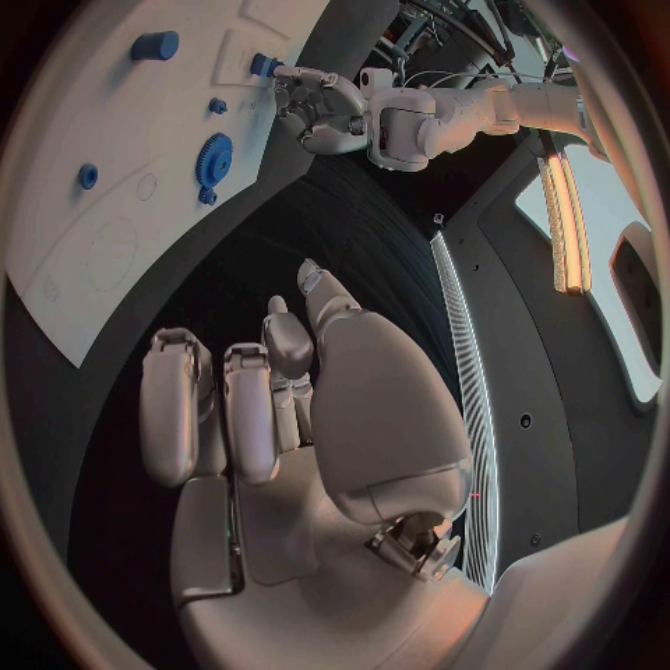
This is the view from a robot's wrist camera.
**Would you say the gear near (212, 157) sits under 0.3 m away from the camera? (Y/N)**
Y

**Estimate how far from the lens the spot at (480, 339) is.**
1.57 m

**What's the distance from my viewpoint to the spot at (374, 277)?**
1.26 m

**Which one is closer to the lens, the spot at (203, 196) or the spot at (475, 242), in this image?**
the spot at (203, 196)

